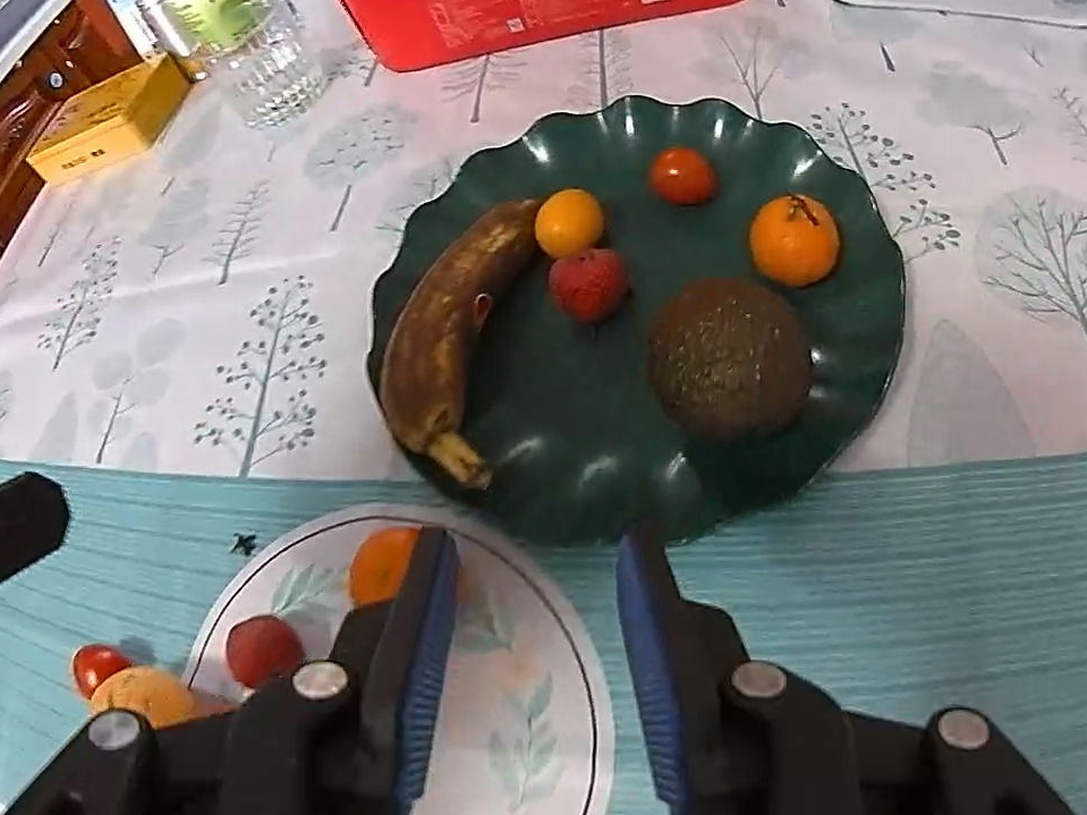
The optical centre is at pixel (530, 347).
> Estimate the offset from the camera to the brown banana in cm, expressed along x right, y up, z backward.
[-3.8, 2.6, -29.6]
